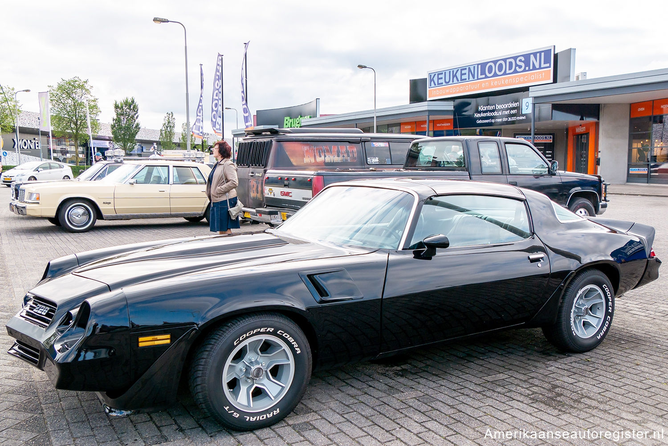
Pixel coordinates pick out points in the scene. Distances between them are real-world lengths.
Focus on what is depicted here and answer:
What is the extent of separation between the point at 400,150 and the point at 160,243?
374 inches

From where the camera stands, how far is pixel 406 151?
13.2 m

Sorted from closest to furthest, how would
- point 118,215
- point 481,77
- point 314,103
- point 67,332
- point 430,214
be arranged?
point 67,332 < point 430,214 < point 118,215 < point 481,77 < point 314,103

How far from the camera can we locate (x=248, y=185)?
1135 cm

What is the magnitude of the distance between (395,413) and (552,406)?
3.34ft

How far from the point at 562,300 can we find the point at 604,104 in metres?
29.7

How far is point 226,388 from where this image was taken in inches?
115

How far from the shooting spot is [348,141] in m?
12.4

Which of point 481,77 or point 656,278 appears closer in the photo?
point 656,278

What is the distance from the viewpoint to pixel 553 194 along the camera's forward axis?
10555 millimetres

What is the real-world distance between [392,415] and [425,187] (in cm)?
166

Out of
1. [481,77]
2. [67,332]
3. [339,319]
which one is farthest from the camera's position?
[481,77]

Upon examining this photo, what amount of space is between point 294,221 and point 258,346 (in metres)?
1.60

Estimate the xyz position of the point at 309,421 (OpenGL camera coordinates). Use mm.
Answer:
(-146, -1176, -3172)

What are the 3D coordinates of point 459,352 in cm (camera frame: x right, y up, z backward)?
(104, -107, -443)

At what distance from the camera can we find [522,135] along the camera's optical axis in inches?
1480

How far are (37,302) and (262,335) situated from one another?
1.43m

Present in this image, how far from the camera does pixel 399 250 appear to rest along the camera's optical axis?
11.8ft

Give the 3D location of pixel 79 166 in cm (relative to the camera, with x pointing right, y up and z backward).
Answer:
(-2292, 509, -4822)

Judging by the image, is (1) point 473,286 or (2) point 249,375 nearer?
(2) point 249,375

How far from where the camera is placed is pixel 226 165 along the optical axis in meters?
8.40

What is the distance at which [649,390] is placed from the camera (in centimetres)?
365
